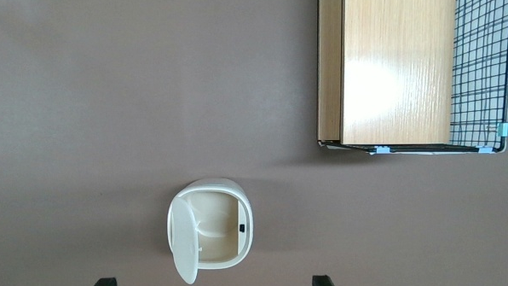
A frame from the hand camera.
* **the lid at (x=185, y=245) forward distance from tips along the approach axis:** 0.341 metres.
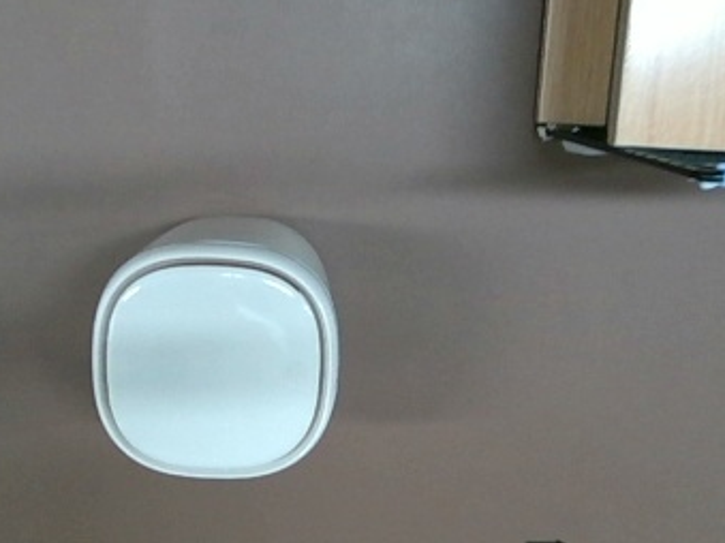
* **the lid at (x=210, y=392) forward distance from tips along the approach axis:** 0.287 metres.
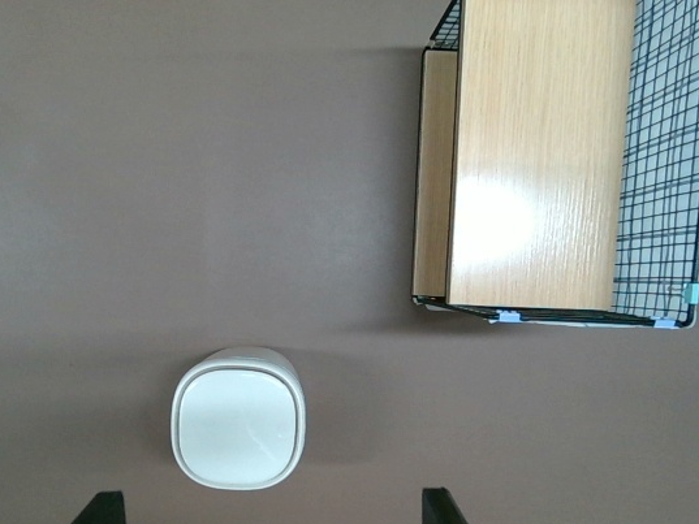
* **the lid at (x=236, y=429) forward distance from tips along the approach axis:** 0.329 metres.
